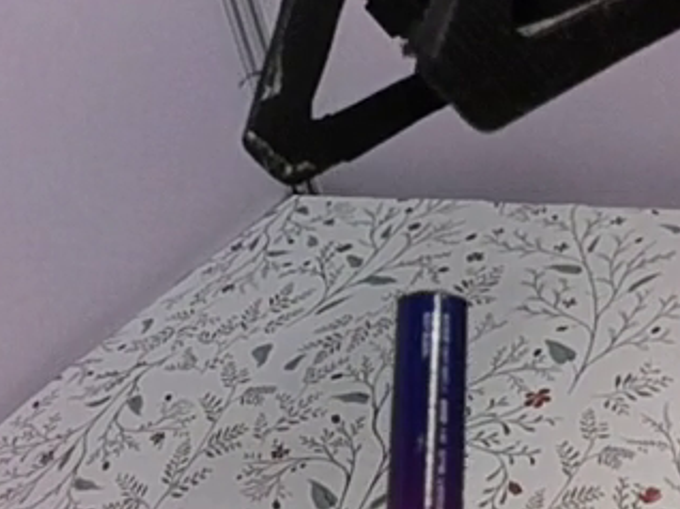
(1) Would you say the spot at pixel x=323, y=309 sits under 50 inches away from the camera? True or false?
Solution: True.
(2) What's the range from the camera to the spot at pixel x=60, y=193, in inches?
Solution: About 27.5 inches.
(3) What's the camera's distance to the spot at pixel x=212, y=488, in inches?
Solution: About 19.2 inches.
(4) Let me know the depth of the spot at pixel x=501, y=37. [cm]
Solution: About 9.5 centimetres.
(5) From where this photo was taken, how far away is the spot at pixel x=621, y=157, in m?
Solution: About 0.683 metres.
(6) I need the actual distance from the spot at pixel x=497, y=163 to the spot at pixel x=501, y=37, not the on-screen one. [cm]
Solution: About 69.7 centimetres.
